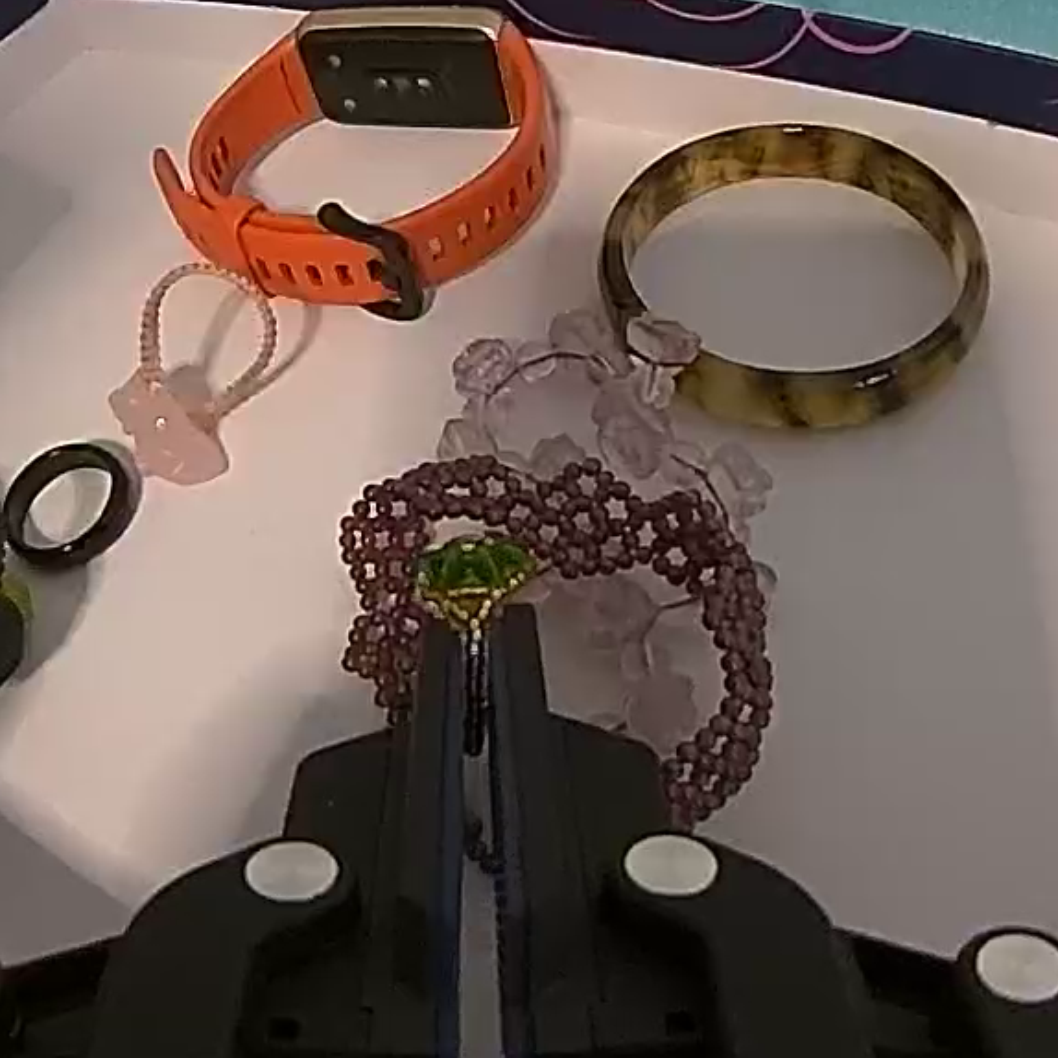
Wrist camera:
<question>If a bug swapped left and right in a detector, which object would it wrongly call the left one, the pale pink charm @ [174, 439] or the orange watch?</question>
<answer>the orange watch</answer>
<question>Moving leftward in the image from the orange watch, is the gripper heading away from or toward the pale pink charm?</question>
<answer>toward</answer>
